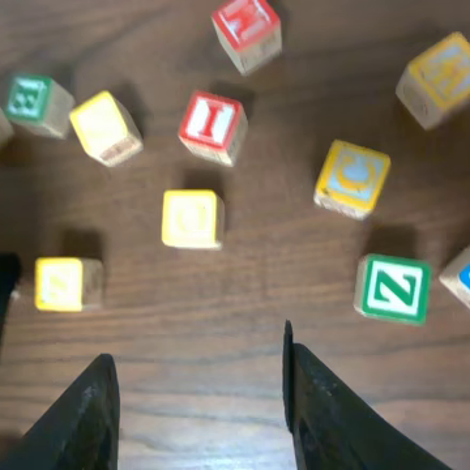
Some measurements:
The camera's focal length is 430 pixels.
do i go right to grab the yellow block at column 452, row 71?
Yes.
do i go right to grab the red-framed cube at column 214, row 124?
Yes.
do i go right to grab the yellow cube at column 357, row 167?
Yes.
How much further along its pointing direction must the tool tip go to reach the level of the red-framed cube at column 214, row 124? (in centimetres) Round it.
Roughly 17 centimetres.
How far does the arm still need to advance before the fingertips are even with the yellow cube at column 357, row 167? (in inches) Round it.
Roughly 6 inches.
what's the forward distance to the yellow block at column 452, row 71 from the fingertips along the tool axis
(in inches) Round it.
Roughly 6 inches.
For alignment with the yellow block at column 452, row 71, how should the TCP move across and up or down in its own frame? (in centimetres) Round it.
Go 13 centimetres to the right and 6 centimetres up.
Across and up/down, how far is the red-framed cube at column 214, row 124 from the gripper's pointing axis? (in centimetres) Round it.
Right: 1 centimetre; up: 3 centimetres.
